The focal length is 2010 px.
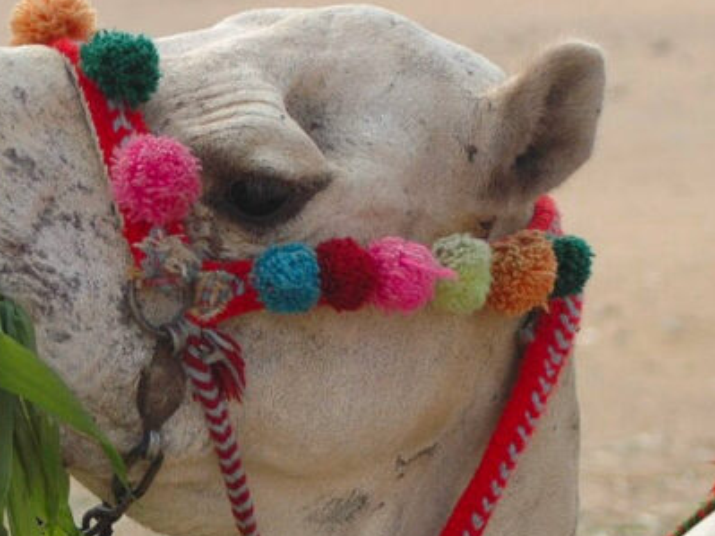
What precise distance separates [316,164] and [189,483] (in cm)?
43

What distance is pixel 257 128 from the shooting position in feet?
7.95

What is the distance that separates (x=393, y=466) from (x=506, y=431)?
0.15 m

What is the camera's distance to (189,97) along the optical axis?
248 cm

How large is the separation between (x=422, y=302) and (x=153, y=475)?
0.39 metres

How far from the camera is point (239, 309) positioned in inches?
95.6

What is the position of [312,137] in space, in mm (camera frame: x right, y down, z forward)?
(-57, -165, 2545)

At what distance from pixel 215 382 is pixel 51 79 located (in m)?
0.42

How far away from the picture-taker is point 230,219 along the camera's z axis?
96.9 inches

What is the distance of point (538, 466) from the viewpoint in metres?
2.68

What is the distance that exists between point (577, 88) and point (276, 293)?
19.0 inches

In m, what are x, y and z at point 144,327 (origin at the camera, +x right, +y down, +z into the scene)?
(-0.25, 0.07, 2.39)

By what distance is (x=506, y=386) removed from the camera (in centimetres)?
268

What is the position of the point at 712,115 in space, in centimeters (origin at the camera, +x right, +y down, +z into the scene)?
(377, -162, 2203)

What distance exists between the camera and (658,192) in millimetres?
17940

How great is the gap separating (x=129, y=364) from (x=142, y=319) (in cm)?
6

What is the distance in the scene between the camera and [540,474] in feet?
8.79

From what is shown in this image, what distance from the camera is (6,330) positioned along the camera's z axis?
2.26 meters

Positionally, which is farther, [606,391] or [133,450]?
[606,391]

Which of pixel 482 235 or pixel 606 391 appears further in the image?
pixel 606 391
